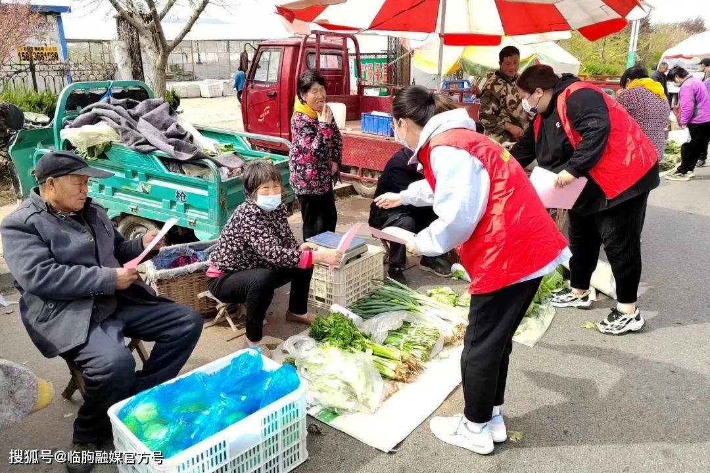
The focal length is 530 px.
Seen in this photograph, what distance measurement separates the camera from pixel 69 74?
1102 cm

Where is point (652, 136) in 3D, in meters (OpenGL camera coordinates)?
(3.28, 1.10, -5.82)

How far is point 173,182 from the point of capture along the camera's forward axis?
457cm

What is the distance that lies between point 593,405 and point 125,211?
4170 mm

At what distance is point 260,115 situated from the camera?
8.61 meters

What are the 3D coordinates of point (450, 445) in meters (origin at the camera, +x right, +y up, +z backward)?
(0.49, -1.07, -2.70)

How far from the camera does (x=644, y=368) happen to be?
3.41m

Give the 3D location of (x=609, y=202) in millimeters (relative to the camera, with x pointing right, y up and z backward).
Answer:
(1703, 231, -3535)

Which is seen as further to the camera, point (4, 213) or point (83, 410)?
point (4, 213)

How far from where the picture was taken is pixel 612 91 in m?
9.19

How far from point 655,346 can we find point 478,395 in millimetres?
1961

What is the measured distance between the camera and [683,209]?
7359 mm

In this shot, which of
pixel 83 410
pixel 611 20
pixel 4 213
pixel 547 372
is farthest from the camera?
pixel 4 213

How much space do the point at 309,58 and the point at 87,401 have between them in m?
6.67

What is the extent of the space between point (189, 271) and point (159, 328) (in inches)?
43.4

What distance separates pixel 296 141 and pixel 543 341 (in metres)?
2.50

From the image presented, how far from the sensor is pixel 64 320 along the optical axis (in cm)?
243

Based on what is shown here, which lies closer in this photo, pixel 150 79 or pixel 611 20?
pixel 611 20

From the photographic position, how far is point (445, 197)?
85.5 inches

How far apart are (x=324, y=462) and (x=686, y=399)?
2153 mm

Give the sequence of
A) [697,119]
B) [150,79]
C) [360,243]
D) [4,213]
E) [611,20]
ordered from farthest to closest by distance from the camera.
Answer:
1. [150,79]
2. [697,119]
3. [4,213]
4. [611,20]
5. [360,243]

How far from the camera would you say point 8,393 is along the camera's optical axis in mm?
2021

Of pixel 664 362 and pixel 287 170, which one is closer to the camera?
pixel 664 362
